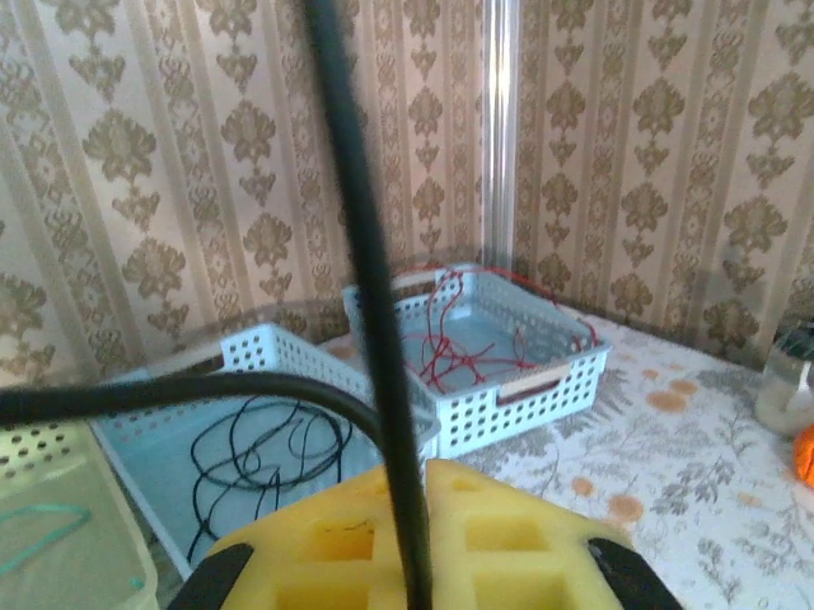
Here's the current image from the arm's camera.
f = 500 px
**How close are the fingertips to the yellow basket @ (x=97, y=566), distance-wise, in mm?**
The gap from the gripper tips to the yellow basket @ (x=97, y=566) is around 418 mm.

**how far from the light blue basket @ (x=478, y=413) are the gripper tips right now
[mm]**
The gap from the gripper tips to the light blue basket @ (x=478, y=413) is around 381 mm.

